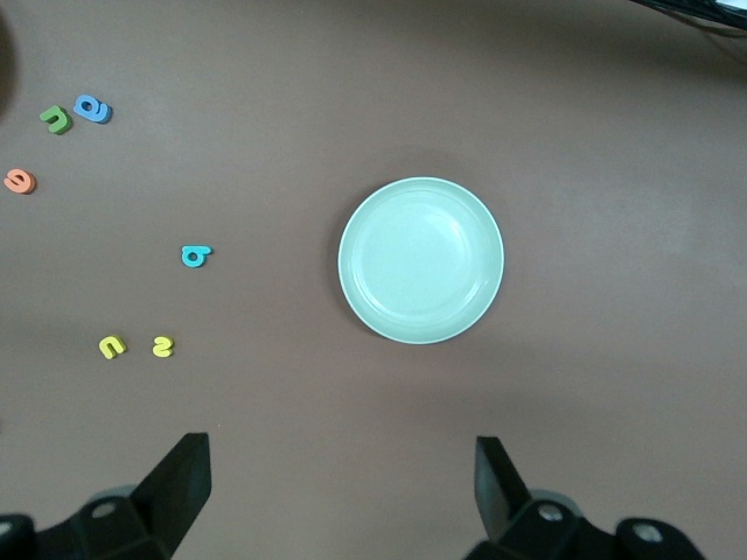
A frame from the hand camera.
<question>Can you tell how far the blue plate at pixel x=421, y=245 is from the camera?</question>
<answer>55.0 centimetres</answer>
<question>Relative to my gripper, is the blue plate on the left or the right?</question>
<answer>right</answer>
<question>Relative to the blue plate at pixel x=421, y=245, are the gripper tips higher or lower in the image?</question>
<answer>lower</answer>
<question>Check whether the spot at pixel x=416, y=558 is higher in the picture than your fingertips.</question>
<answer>no</answer>
